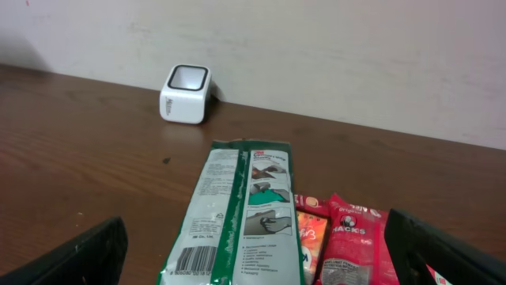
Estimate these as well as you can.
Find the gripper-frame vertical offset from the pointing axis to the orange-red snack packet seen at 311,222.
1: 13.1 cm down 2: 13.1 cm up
1

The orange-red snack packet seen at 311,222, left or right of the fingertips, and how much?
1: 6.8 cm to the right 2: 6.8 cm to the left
1

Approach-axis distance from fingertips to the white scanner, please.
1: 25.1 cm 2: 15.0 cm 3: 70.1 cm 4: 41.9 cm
4

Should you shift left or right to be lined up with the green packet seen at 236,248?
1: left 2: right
1

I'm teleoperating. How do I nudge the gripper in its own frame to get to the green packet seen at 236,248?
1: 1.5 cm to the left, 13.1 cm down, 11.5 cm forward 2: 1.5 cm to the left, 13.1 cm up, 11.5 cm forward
1

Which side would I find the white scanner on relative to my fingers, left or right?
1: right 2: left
2

